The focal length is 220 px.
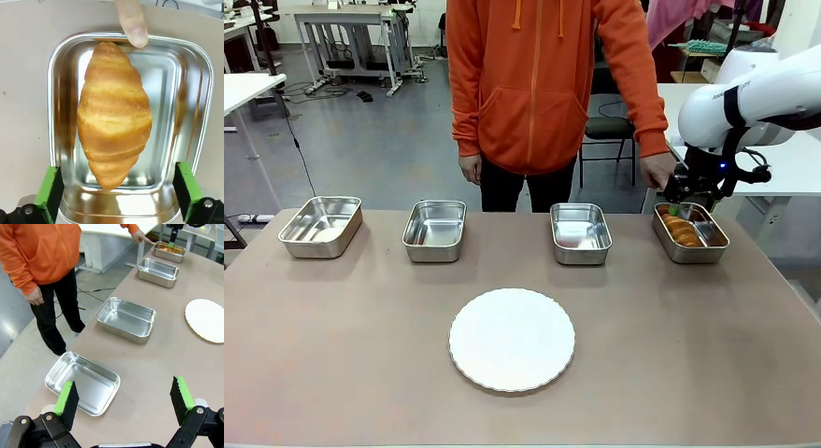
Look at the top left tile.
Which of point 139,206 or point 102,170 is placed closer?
point 102,170

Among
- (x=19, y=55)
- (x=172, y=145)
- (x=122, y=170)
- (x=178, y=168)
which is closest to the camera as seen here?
(x=178, y=168)

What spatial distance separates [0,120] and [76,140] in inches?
3.55

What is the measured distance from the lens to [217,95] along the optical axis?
0.22 meters

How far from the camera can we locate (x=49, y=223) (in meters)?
0.09

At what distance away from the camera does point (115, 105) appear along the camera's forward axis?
0.507ft

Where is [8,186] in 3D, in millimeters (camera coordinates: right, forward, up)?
(-135, 255, -97)

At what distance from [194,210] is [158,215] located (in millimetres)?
145

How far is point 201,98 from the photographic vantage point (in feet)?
0.56

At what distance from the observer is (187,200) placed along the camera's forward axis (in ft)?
0.34

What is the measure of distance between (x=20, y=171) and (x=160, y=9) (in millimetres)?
241

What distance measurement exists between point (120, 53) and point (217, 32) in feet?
0.38

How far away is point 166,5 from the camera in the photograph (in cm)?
97.5

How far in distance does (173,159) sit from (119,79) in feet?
0.40

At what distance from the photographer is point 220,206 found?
0.297ft

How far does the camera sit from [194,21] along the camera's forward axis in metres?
0.20

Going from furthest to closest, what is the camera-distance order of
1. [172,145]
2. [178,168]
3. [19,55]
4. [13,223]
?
[172,145] > [19,55] > [178,168] > [13,223]

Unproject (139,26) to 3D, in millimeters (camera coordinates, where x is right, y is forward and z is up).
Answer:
(19, 141, 58)

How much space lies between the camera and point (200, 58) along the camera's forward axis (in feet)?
0.52

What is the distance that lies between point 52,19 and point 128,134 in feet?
0.43

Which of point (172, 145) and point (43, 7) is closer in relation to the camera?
point (43, 7)

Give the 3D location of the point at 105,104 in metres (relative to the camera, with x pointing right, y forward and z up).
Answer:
(-0.004, 0.154, 0.005)

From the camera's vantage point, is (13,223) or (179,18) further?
(179,18)
